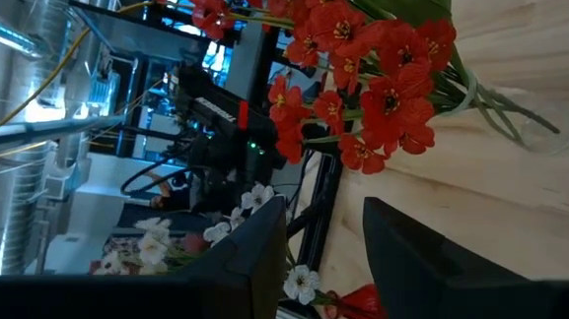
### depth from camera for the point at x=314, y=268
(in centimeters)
roughly 70.1 cm

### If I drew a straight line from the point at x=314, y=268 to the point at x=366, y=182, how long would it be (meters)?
roughly 0.239 m

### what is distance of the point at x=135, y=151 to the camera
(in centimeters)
roughly 513.8 cm

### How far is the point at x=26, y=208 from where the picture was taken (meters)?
roughly 4.032 m

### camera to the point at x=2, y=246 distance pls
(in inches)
roughly 150.1 in

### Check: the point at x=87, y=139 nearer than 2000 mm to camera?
no

